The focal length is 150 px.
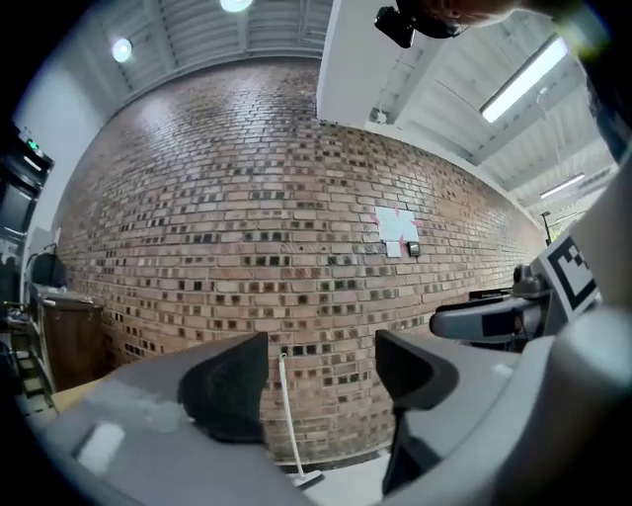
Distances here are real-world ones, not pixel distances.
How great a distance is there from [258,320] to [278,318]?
9.6 centimetres

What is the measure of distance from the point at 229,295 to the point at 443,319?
0.753 m

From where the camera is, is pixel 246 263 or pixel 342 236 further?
pixel 342 236

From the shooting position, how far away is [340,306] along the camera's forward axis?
0.690 meters

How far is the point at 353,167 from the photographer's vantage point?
2.878 ft

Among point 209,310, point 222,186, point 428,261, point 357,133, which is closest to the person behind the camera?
point 209,310

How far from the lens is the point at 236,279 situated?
644 millimetres

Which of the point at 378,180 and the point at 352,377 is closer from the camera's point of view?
the point at 352,377

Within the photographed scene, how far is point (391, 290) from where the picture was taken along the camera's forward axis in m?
0.745

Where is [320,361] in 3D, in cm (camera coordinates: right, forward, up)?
(0.0, 62.1, -48.5)

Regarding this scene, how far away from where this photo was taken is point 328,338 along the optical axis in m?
0.650

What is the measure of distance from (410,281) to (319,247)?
0.549 meters

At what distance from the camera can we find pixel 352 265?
741mm

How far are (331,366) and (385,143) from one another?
158.2 centimetres

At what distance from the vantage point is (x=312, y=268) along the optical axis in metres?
0.709

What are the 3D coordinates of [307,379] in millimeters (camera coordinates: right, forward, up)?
(-61, 593, -573)

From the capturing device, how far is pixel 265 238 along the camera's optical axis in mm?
703
